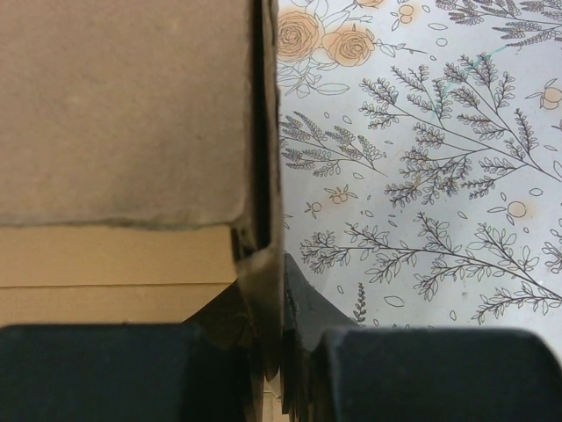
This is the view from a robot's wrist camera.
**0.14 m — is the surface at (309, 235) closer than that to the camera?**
No.

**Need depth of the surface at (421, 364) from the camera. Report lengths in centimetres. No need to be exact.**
Roughly 3 cm.

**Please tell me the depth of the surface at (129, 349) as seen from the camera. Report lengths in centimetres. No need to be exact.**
Roughly 3 cm.

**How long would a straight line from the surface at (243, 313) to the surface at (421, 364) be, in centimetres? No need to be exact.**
Roughly 6 cm.

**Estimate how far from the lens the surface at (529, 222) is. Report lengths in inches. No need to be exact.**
Roughly 8 in.

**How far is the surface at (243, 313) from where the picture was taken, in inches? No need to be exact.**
Roughly 3 in.

